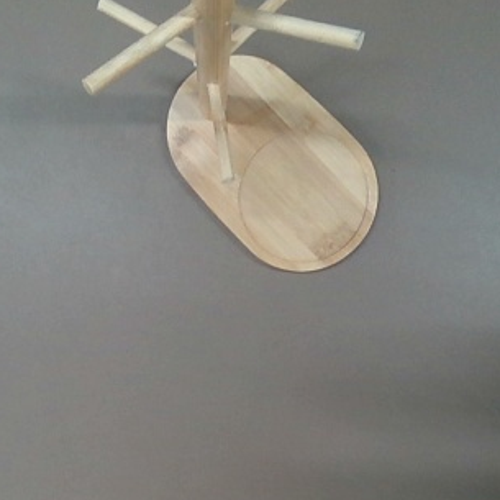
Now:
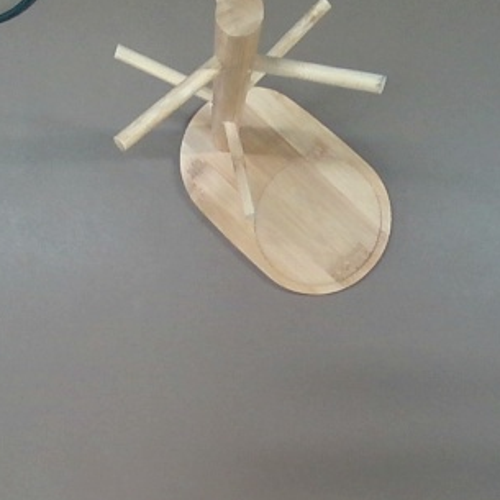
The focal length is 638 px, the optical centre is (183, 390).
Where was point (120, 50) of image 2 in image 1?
[103, 1]
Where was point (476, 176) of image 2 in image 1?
[467, 160]
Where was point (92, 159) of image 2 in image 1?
[78, 122]
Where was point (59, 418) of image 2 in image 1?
[32, 384]
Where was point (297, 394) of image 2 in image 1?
[274, 372]
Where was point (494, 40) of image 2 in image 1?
[492, 21]
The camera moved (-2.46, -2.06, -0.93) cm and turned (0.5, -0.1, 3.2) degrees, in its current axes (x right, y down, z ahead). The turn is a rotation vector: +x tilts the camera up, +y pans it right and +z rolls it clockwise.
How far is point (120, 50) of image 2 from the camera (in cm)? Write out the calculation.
Same point in image 1: (103, 1)
Lens distortion: small
Without the rotation = (103, 1) rotated by (-0.5, 0.1, -3.2) degrees = (83, 14)
Parallax in x = 83 - 120 = -37 px
Pixels from centre = 83 - 183 = -100 px
Depth = (focal length · move right - pixels from centre · move ahead) / parallax = (638 · (-2.46) - (-100) · (-0.93)) / (-37) = (-1569.48 - 93) / (-37) = -1662.48 / (-37) = 44.9 cm
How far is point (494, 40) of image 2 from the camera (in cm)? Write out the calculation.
Same point in image 1: (492, 21)
Lens distortion: too large to triangulate
Depth ≈ 57.6 cm
